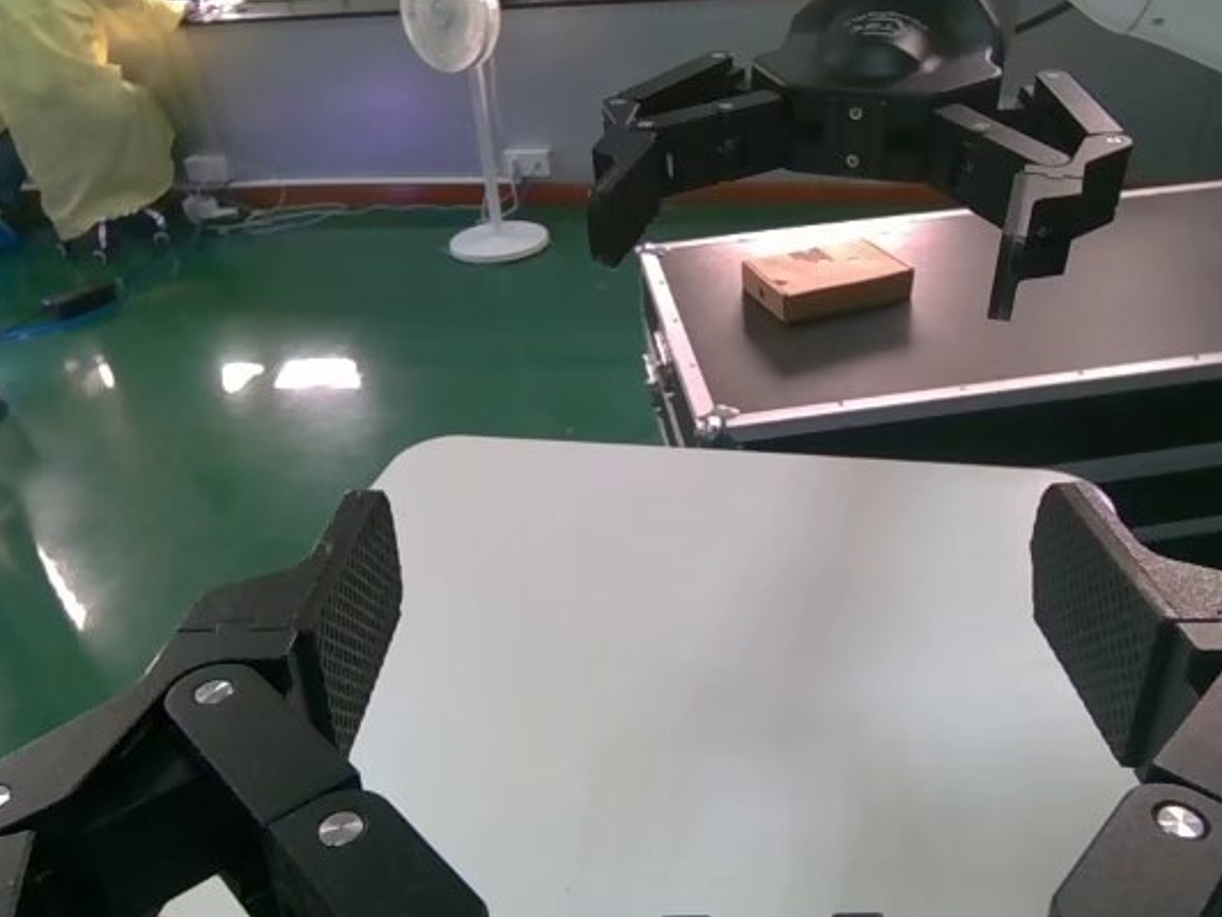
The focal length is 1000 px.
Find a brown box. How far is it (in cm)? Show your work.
Position in the image: (846, 276)
Edges: (748, 295), (911, 266)
Apparent span = sqrt((911 - 748)^2 + (295 - 266)^2) = 166 px
True span: about 26.7 cm
Depth = focal length * true span / apparent span = 1000 * 26.7 / 166 = 160.8 cm
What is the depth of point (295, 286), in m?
3.049
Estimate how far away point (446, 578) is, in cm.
72.7
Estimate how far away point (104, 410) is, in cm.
242.6
